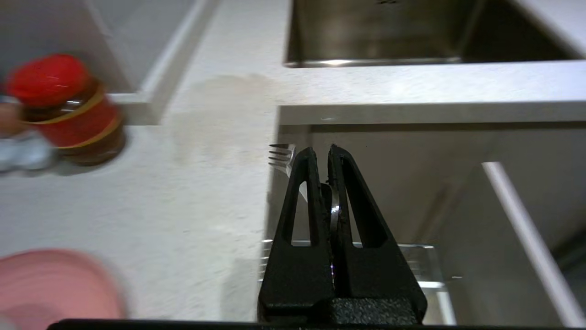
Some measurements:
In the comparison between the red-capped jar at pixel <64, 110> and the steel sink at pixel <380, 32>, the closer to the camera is the red-capped jar.
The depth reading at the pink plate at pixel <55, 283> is 27.8 centimeters.
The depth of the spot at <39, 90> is 31.8 centimeters.
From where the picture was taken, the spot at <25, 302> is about 27.3 centimeters away.
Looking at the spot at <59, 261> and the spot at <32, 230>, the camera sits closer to the spot at <59, 261>.
